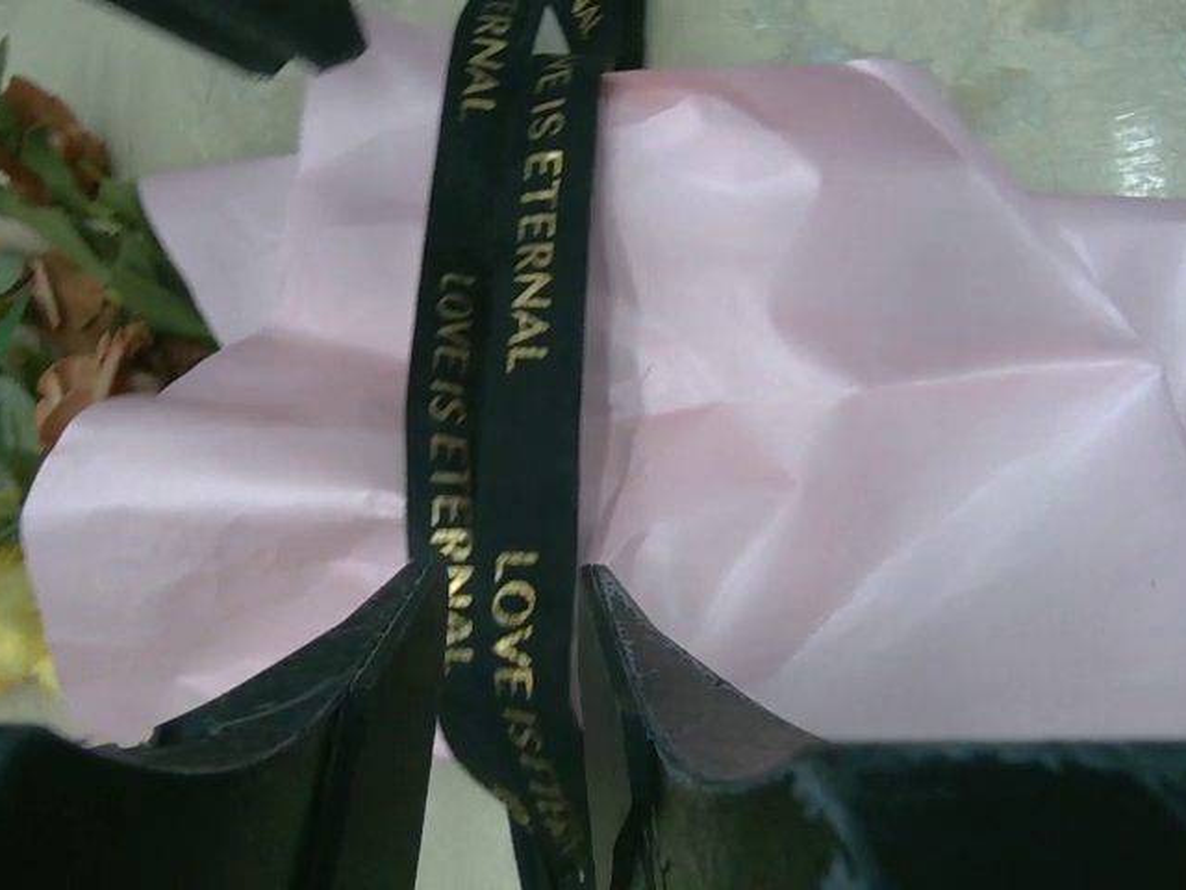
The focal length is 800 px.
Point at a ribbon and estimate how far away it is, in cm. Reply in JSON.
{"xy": [497, 334], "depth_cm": 20.9}
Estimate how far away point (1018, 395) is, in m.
0.174
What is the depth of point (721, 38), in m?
0.277
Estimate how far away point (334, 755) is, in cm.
6.8
